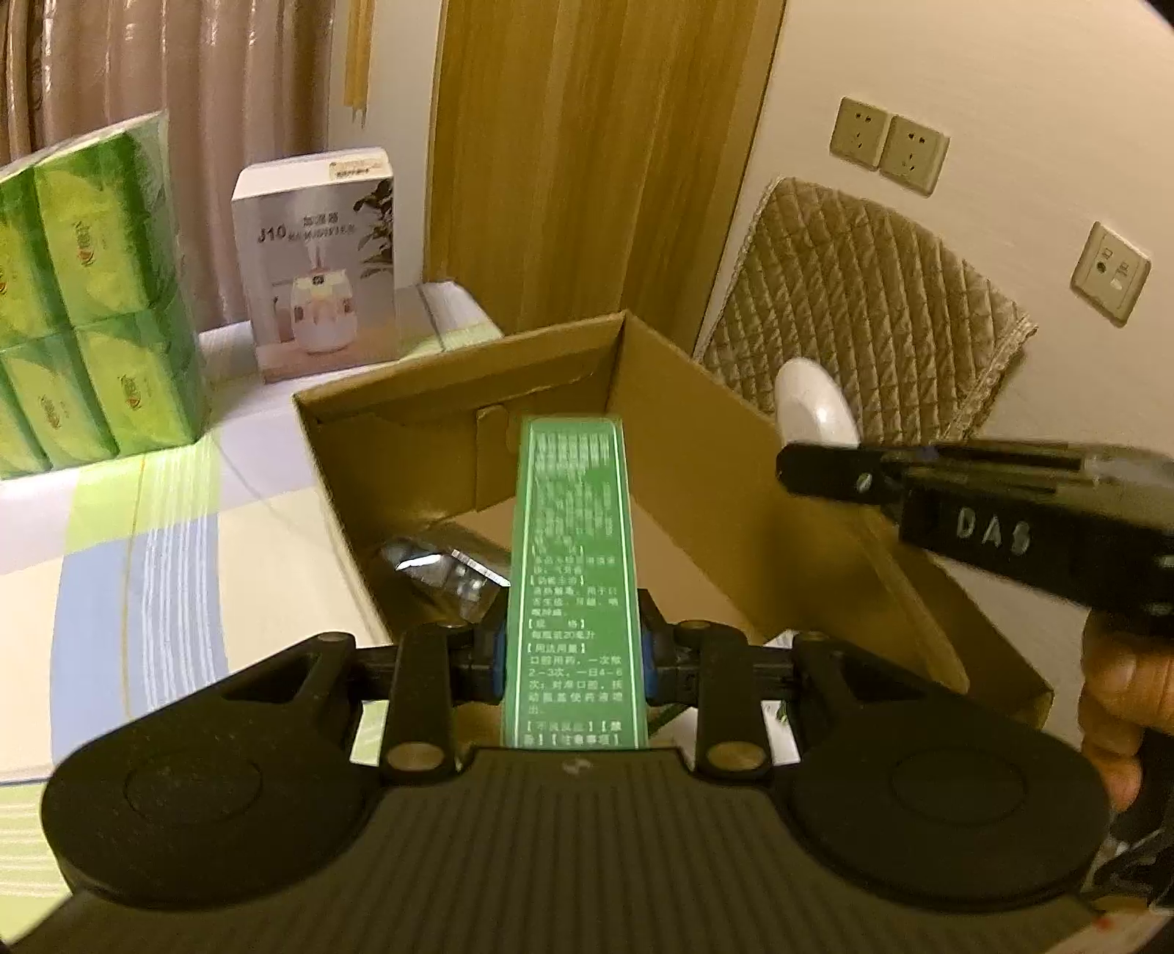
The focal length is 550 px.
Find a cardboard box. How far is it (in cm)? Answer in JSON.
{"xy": [413, 445], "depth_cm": 30.0}
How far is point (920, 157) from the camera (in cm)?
50.2
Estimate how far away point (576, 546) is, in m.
0.129
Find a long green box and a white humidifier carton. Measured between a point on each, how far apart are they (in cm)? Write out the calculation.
Long green box: at (572, 660), depth ≈ 11.2 cm
White humidifier carton: at (312, 220), depth ≈ 36.1 cm
Offset in the image plane ≈ 31.2 cm
Depth offset = 36.1 - 11.2 = 24.9 cm
Distance = √(offset in the image plane² + depth offset²) = √(31.2² + 24.9²) = 39.9 cm
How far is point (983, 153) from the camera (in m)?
0.430
